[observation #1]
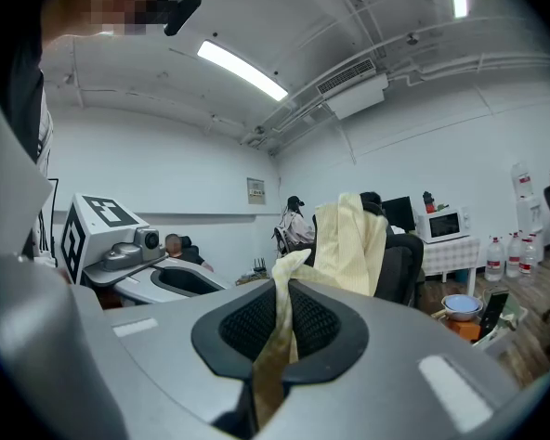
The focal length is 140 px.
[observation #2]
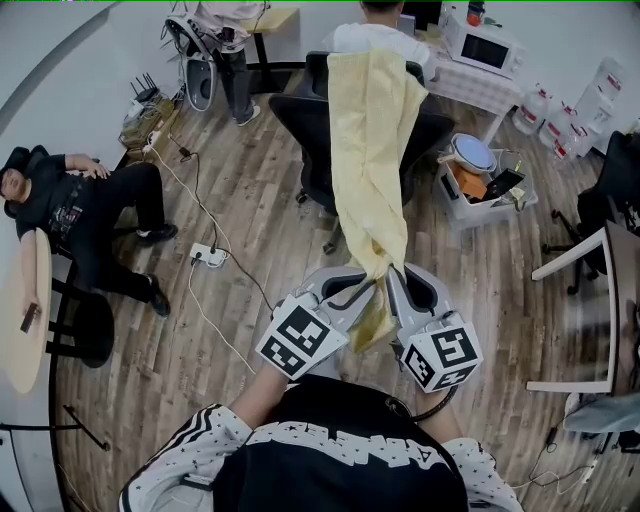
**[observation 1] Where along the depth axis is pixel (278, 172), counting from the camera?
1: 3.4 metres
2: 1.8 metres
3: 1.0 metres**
1

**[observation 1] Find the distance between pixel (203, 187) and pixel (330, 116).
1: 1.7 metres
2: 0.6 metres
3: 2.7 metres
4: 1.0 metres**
3

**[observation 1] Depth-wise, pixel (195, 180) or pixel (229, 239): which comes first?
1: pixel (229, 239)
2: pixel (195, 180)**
2

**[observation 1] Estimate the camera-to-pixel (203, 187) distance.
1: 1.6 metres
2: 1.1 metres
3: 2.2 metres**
3

